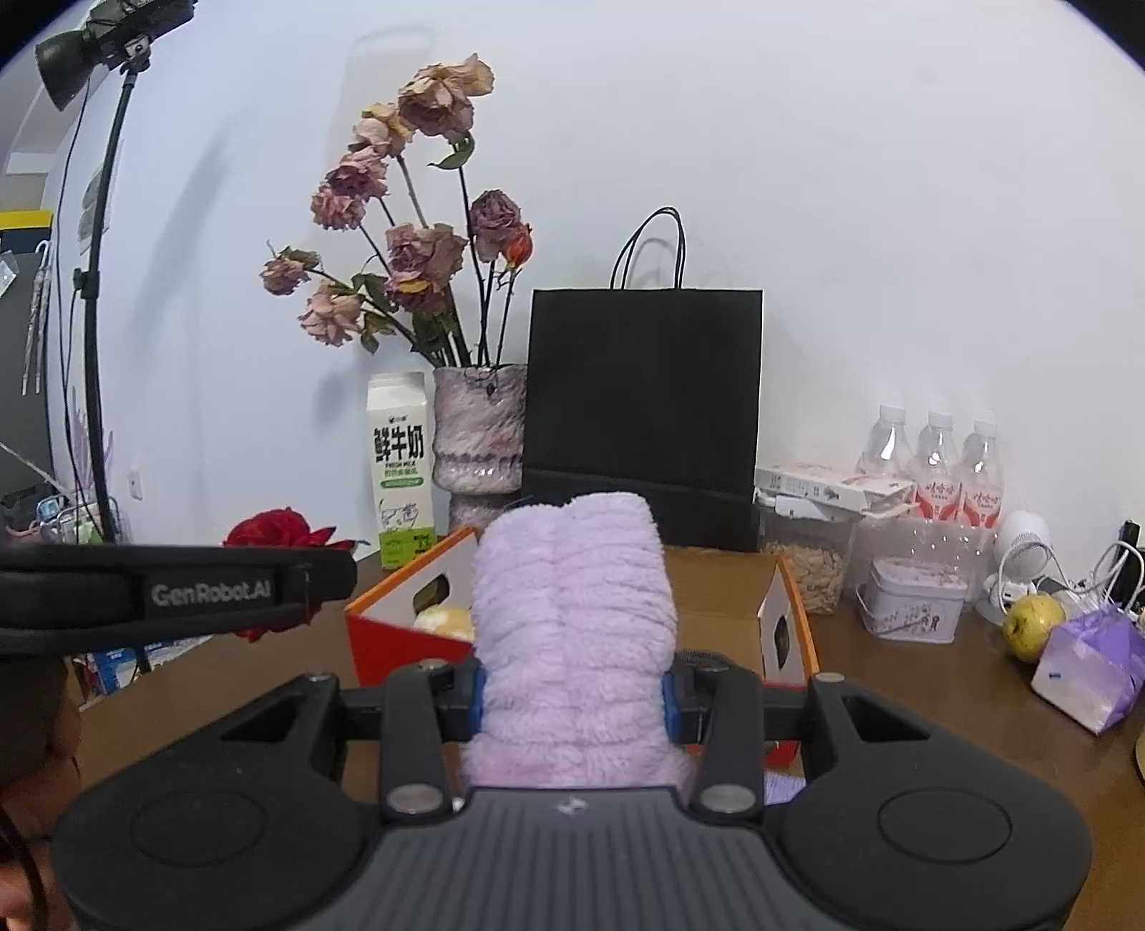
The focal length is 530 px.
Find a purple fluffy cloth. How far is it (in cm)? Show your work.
Position in the image: (574, 612)
Edges: (476, 637), (675, 643)
Apparent size = √((675 − 476)² + (643 − 637)²) = 199 px
Real size ≈ 4.3 cm
Distance from the camera = focal length × real size ÷ apparent size = 530 × 4.3 ÷ 199 = 11.5 cm
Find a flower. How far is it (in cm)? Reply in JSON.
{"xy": [331, 315], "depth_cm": 49.0}
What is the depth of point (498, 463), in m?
0.59
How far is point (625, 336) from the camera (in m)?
0.51
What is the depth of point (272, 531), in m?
0.17
